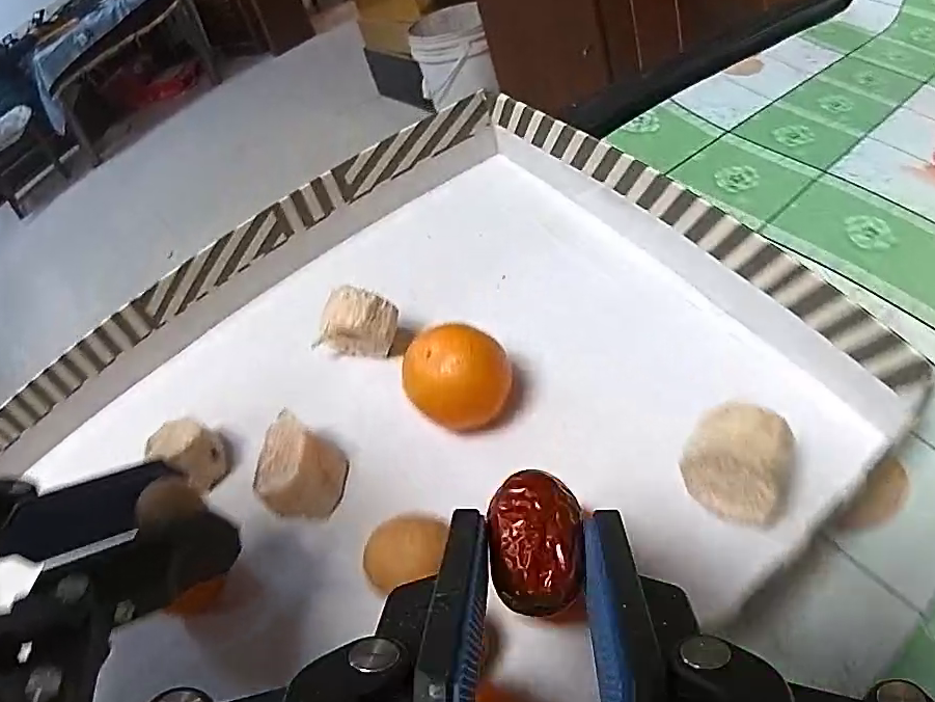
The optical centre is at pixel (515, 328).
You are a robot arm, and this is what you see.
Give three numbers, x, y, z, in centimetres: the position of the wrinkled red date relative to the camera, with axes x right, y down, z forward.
(0.3, 3.4, 11.6)
